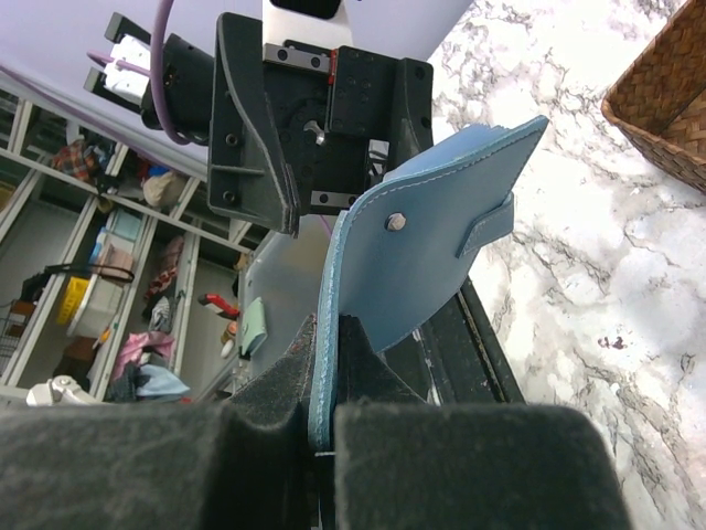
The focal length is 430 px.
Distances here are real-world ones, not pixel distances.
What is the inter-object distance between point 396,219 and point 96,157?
263.9 cm

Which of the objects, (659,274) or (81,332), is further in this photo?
(81,332)

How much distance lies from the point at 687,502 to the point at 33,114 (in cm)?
276.9

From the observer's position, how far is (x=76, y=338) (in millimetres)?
2164

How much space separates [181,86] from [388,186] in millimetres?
231

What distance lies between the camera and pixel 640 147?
327 millimetres

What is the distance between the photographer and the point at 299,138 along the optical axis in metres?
0.254

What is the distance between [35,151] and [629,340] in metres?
2.880

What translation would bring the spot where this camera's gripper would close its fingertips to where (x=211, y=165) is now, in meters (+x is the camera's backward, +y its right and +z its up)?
(-0.079, -0.071, 0.074)

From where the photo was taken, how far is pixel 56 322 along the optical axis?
6.791ft

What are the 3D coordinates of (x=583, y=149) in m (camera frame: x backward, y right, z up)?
(-0.419, 0.221, 0.116)

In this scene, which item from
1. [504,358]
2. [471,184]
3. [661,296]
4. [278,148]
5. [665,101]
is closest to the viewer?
[471,184]

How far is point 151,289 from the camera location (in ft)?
9.210

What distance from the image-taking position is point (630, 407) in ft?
1.017

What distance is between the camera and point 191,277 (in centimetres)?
262.4

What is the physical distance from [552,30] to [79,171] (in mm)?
2447

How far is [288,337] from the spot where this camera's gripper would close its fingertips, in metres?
0.670

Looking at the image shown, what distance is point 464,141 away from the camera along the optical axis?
0.460ft

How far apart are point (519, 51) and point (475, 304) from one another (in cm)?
33.6

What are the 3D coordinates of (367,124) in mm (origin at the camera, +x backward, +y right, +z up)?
(-266, 7, 88)

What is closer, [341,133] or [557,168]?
[341,133]

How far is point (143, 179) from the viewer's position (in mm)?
2456

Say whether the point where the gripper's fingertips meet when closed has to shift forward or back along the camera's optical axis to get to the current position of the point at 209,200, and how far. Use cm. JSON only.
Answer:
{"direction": "forward", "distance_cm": 8.1}

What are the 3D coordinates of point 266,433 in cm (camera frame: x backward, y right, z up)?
(-4.3, -0.9, -1.6)

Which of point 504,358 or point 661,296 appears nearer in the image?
point 661,296

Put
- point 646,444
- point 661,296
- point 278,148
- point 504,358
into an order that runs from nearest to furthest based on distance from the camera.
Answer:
1. point 278,148
2. point 646,444
3. point 661,296
4. point 504,358

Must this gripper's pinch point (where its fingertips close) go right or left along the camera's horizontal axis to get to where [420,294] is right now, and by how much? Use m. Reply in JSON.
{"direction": "right", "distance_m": 0.030}
